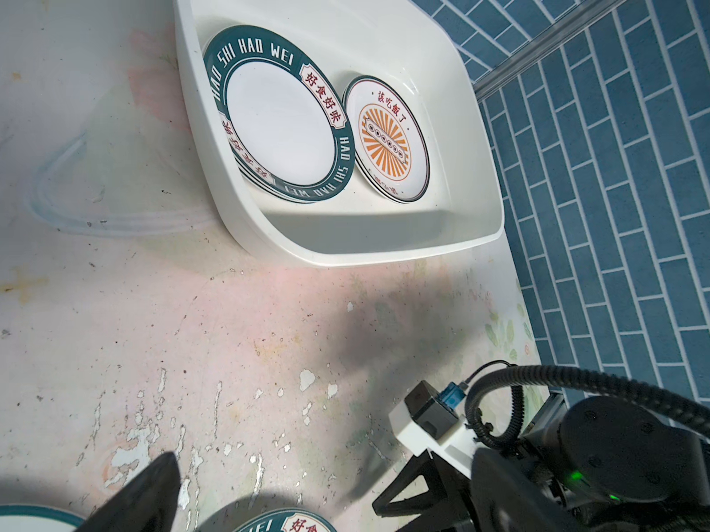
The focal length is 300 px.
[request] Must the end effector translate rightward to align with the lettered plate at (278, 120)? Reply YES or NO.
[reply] NO
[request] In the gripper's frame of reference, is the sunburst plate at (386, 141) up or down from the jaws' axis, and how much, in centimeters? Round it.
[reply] 7 cm up
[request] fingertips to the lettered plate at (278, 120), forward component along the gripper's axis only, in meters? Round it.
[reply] 0.29 m
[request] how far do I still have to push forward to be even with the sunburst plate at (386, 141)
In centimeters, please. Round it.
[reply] 42 cm
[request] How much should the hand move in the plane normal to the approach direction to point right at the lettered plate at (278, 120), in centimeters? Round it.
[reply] 5 cm to the left, 9 cm up
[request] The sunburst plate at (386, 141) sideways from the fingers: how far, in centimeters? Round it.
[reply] 9 cm to the right
